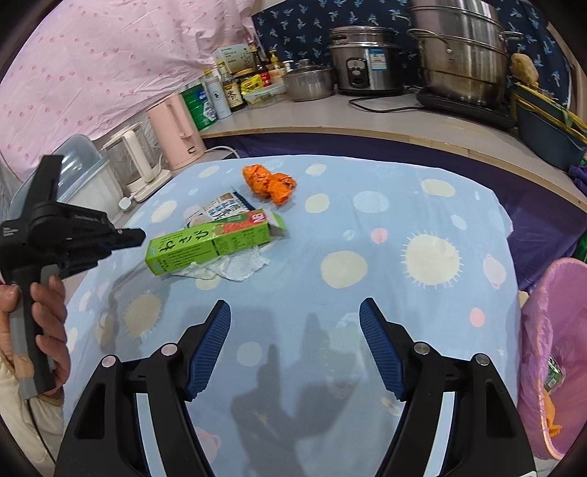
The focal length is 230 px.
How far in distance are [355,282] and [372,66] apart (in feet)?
2.20

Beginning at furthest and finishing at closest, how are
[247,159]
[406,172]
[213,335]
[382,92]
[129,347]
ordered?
[382,92] > [247,159] > [406,172] > [129,347] > [213,335]

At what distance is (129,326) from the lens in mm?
218

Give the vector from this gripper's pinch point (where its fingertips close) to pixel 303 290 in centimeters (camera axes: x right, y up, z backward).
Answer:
(0.7, -0.5, -8.4)

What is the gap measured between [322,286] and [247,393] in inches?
4.66

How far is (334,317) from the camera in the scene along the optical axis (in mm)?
188

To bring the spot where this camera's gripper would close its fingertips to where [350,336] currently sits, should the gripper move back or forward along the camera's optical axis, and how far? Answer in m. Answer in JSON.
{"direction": "forward", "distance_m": 0.043}

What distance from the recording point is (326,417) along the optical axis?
131 millimetres

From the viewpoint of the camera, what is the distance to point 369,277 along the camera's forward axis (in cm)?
20.6

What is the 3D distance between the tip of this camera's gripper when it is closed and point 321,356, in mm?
67

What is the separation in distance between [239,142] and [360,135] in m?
0.38

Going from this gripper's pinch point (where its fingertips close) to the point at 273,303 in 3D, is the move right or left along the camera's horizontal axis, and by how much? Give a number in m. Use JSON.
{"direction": "left", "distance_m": 0.021}

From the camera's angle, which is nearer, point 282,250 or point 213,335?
point 213,335

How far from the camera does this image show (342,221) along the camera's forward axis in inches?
10.32

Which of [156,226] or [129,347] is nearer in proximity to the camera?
[129,347]

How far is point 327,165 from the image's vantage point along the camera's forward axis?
352 millimetres

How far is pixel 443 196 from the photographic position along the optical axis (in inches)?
10.06

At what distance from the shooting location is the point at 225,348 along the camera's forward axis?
18.6 cm

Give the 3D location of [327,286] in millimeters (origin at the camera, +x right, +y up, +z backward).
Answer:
(30, -37, -210)

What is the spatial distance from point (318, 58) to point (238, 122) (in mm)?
595

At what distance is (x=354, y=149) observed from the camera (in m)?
0.43

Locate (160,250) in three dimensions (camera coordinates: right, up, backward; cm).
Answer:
(-15.3, -0.4, -22.7)

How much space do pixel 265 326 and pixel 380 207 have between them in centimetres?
19.0

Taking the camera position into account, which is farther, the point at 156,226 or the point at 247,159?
the point at 247,159

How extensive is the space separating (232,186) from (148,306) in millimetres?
245

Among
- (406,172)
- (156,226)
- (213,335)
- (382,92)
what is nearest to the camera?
(213,335)

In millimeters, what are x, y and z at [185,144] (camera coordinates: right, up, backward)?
(-352, 327, -613)
